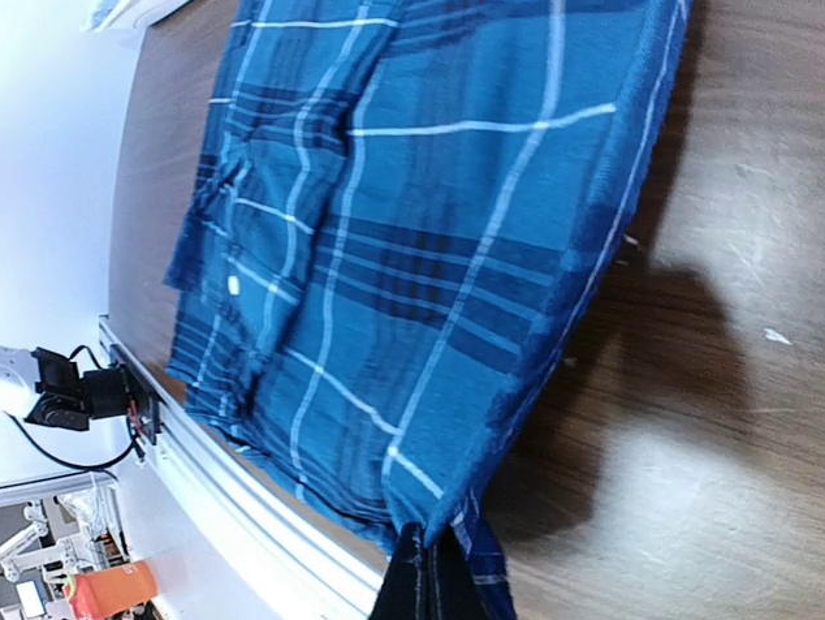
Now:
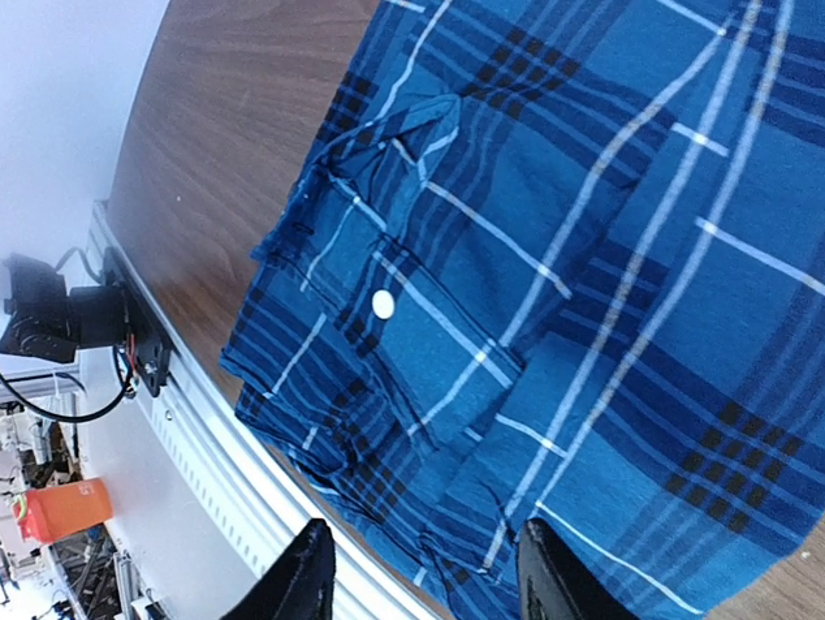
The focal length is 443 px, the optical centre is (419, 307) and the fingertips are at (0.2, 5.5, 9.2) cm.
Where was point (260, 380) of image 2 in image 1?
[191, 375]
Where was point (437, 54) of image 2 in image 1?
[235, 123]
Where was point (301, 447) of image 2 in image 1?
[218, 415]
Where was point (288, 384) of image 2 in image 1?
[204, 370]
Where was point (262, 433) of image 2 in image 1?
[198, 415]
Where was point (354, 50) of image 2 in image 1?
[202, 139]
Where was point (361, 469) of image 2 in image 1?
[247, 414]
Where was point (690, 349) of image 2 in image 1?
[363, 208]
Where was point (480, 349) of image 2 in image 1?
[271, 283]
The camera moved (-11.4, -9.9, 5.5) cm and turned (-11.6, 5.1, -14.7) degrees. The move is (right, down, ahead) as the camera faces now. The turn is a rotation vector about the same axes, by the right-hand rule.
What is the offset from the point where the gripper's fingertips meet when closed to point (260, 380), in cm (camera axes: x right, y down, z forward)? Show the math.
Same point in image 1: (191, 375)
Lens distortion: large, but it has little effect on this depth
Corrected for the turn = (191, 375) rotated by (11.6, -5.1, 14.7) degrees = (139, 218)
Shift in y = 218 - 380 = -162 px
Pixels from centre = 218 - 307 = -89 px
Depth = (focal length * move down - pixels from centre * move ahead) / shift = (443 * (-9.9) - (-89) * 5.5) / (-162) = (-4385.7 - (-489.5)) / (-162) = -3896.2 / (-162) = 24.1 cm
Right of the camera ~ -9.1 cm
Down from the camera ~ 4.2 cm
Offset = (right, down, depth) - fingertips = (-9.1, 4.2, 24.1) - (0.2, 5.5, 9.2) = (-9.3, -1.3, 14.9) cm
Would closing now pinch that exact spot? no
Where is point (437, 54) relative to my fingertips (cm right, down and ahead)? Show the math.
Same point in image 1: (235, 123)
Lens distortion: too large to triangulate
Estimated depth ~ 17.1 cm
Right of the camera ~ 0.8 cm
Down from the camera ~ -11.0 cm
Offset = (right, down, depth) - fingertips = (0.8, -11.0, 17.1) - (0.2, 5.5, 9.2) = (0.6, -16.5, 7.9) cm
Would closing now pinch that exact spot? no
